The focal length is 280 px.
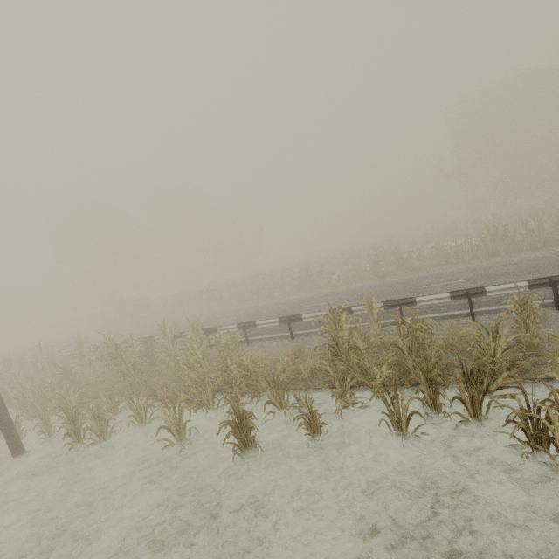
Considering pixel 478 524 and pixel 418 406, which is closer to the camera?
pixel 478 524

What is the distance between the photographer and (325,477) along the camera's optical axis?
5.34 m

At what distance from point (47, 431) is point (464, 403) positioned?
11.4 meters

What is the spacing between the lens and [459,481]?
4590mm

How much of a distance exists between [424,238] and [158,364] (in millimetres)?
28683

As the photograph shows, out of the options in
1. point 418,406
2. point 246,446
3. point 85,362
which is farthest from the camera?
point 85,362

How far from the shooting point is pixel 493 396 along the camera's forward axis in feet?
17.8

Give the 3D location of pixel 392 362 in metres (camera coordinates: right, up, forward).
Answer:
(2.69, -1.99, 6.65)

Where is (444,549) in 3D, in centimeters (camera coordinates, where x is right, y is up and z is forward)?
(220, -362, 374)

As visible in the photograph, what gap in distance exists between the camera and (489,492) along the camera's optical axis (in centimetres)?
431

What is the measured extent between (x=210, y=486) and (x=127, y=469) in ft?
8.90

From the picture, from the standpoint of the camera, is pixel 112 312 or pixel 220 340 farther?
pixel 112 312

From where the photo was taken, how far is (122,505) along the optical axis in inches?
234

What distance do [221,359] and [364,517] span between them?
14.3ft

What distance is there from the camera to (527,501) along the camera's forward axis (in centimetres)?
404

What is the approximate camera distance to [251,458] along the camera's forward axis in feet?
19.3

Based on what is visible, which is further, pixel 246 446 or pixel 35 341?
pixel 35 341

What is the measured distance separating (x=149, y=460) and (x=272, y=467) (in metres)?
3.50

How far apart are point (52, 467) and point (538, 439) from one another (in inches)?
440

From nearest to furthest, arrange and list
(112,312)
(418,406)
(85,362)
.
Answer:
(418,406), (85,362), (112,312)

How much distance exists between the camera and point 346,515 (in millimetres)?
4516
